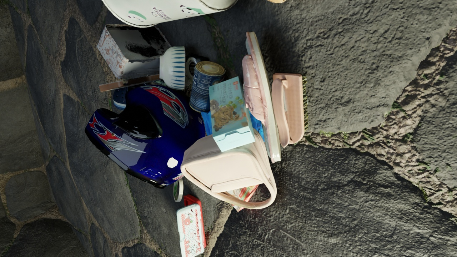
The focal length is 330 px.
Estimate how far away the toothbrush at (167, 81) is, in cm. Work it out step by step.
Opposite edges: (150, 80), (185, 83)
Real span across the line of sight ≈ 10.9 cm
Span in pixels = sqrt((185 - 150)^2 + (83 - 80)^2) = 35 px
Distance from the camera = focal length * real span / span in pixels = 330 * 10.9 / 35 = 102.8 cm
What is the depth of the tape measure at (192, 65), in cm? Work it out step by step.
Opposite edges: (207, 57), (189, 78)
Real span across the line of sight ≈ 7.3 cm
Span in pixels = sqrt((207 - 189)^2 + (78 - 57)^2) = 28 px
Distance from the camera = focal length * real span / span in pixels = 330 * 7.3 / 28 = 86.0 cm
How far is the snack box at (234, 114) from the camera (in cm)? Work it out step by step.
Opposite edges: (218, 83), (238, 147)
Real span across the line of sight ≈ 14.4 cm
Span in pixels = sqrt((238 - 218)^2 + (147 - 83)^2) = 67 px
Distance from the camera = focal length * real span / span in pixels = 330 * 14.4 / 67 = 70.9 cm
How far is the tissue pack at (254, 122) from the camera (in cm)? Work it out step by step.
Opposite edges: (204, 122), (262, 127)
Real span across the line of sight ≈ 14.0 cm
Span in pixels = sqrt((262 - 204)^2 + (127 - 122)^2) = 58 px
Distance from the camera = focal length * real span / span in pixels = 330 * 14.0 / 58 = 79.7 cm
